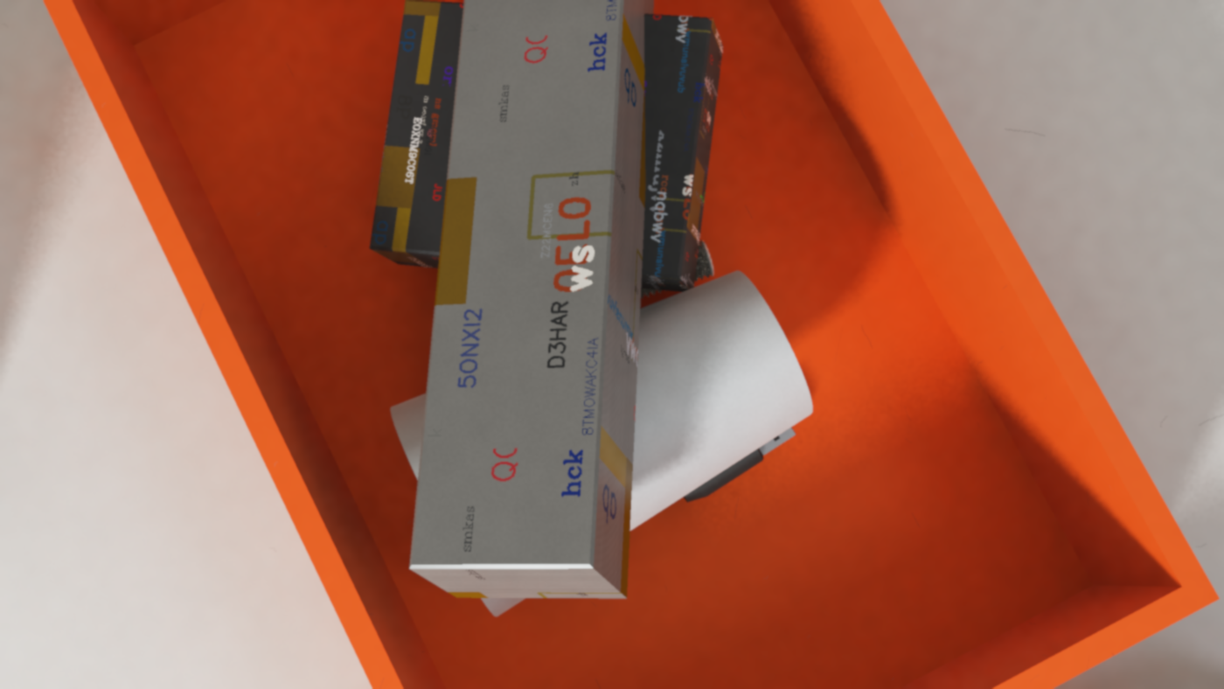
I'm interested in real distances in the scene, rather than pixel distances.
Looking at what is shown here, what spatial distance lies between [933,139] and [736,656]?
0.534 feet

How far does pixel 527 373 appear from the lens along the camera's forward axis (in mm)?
369

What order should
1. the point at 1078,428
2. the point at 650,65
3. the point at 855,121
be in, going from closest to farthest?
the point at 1078,428 → the point at 650,65 → the point at 855,121

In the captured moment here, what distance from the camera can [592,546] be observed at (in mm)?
350

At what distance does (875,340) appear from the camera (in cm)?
46.4

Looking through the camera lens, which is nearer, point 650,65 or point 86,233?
point 650,65

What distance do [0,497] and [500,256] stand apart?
0.624 ft

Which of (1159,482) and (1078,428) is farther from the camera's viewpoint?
(1159,482)

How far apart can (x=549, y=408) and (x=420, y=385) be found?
10.8cm

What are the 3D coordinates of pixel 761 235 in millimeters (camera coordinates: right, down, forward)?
(46, -34, 469)

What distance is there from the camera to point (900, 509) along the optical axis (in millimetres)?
456

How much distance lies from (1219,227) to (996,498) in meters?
0.112

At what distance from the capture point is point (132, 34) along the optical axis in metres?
0.472

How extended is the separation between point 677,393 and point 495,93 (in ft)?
0.305

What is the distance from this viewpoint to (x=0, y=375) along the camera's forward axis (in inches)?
18.36

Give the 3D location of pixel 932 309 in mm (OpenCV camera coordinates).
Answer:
(99, -11, 465)

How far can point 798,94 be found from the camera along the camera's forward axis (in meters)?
0.476

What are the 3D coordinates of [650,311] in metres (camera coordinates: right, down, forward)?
(0.011, -0.009, 0.419)

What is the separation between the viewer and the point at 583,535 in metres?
0.351

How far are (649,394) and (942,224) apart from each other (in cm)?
9.8

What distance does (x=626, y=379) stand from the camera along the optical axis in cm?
38.8

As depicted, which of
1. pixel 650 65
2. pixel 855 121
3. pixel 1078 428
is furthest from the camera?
pixel 855 121

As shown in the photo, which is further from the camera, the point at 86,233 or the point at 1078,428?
the point at 86,233
